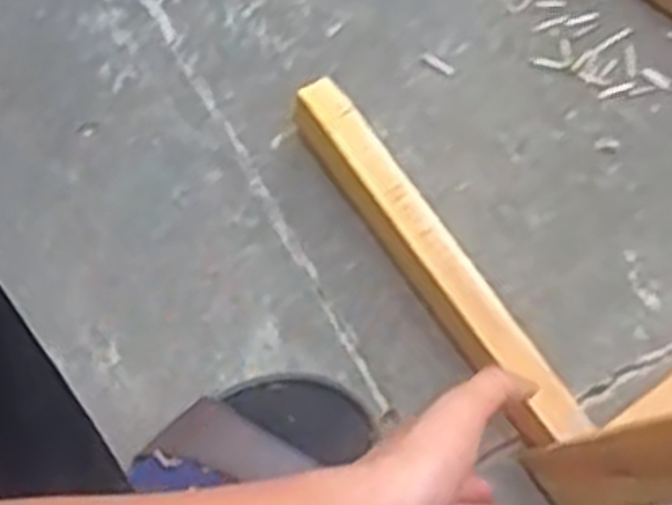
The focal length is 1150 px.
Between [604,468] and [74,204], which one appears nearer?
[604,468]

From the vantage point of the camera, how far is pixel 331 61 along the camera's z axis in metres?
0.749

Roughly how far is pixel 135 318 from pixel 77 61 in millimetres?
180

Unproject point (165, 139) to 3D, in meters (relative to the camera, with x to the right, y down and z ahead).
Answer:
(-0.108, -0.072, 0.724)

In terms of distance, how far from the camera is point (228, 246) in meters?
0.707

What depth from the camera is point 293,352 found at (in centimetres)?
68.8

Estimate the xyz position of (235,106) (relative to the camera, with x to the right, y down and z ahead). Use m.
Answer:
(-0.065, -0.094, 0.737)

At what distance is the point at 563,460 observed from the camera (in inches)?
24.13

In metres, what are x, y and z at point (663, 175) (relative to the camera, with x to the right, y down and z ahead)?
(0.204, -0.049, 0.730)

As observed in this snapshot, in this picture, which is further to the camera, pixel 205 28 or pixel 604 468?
pixel 205 28

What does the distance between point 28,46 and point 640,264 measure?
0.416 m

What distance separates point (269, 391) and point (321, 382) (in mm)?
32

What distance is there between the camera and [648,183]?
728mm

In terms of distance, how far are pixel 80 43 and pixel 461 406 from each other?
377mm

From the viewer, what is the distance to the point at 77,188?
2.357 ft

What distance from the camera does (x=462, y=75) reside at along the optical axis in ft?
2.458

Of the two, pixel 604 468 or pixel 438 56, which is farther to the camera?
pixel 438 56

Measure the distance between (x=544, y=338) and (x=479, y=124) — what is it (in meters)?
0.143

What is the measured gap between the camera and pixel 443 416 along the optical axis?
0.522m

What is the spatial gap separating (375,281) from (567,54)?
0.202 m

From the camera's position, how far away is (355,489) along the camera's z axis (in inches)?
18.59
